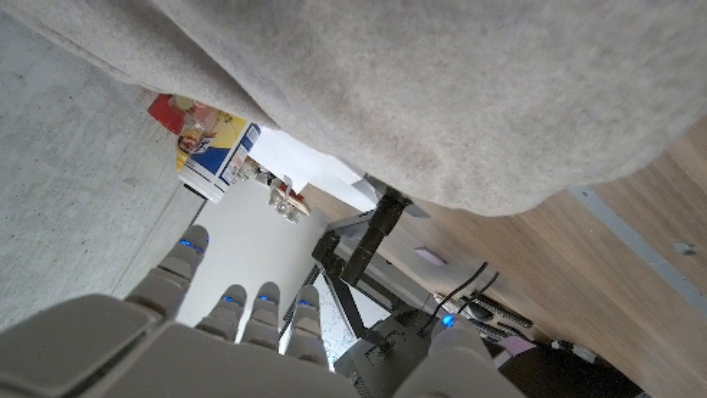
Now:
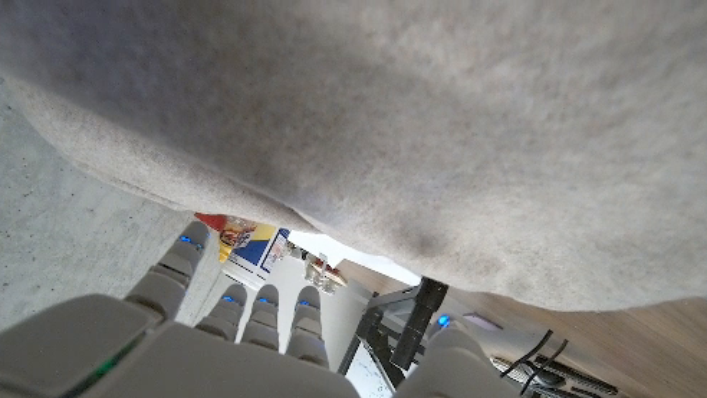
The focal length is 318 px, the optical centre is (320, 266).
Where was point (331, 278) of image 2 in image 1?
[294, 205]
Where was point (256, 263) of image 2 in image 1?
[214, 172]
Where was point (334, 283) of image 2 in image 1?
[297, 211]
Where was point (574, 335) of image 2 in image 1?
[503, 266]
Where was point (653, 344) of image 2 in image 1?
[562, 273]
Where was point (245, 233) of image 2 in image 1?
[204, 138]
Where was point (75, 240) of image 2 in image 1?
[1, 110]
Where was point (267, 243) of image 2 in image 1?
[228, 152]
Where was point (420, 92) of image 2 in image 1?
out of view
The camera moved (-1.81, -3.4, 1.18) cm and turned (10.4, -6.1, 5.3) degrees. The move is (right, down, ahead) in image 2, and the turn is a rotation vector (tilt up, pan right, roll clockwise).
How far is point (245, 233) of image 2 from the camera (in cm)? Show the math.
Match in image 1: (204, 138)
Lens distortion: small, but non-square pixels can throw off triangulation
Estimated depth ≈ 73.6 cm
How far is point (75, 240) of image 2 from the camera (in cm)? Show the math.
Match in image 1: (1, 110)
Lens distortion: small, but non-square pixels can throw off triangulation
Estimated depth ≈ 46.4 cm
